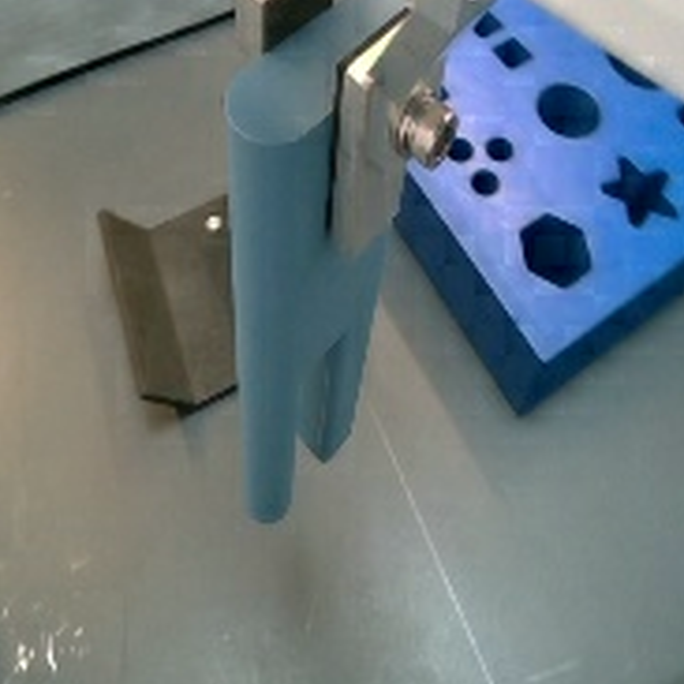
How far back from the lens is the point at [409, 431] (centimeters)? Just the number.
36.5

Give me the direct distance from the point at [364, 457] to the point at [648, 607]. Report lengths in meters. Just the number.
0.159

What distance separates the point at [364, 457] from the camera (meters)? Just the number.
0.357

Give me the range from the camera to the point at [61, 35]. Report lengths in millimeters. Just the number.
485

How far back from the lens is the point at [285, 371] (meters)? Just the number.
0.165

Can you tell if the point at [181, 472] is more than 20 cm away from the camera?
Yes.

